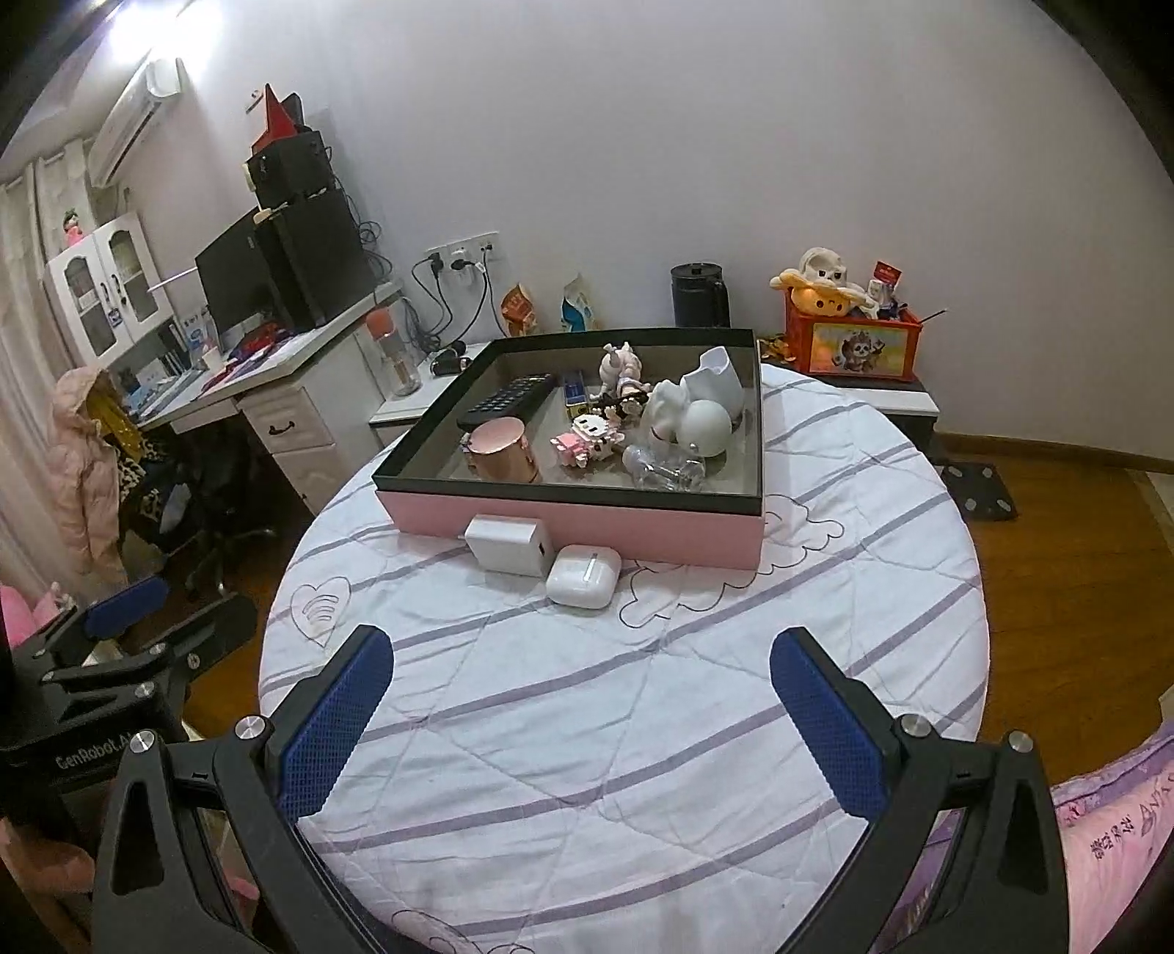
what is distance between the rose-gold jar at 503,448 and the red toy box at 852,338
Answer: 94.2 cm
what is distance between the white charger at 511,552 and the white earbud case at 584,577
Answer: 5.2 cm
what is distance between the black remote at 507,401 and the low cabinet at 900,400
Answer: 93.8 cm
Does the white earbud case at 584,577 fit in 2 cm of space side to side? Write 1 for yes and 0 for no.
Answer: 0
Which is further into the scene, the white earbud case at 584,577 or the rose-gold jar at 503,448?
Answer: The rose-gold jar
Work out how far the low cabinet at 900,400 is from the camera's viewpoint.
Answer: 84.0 cm
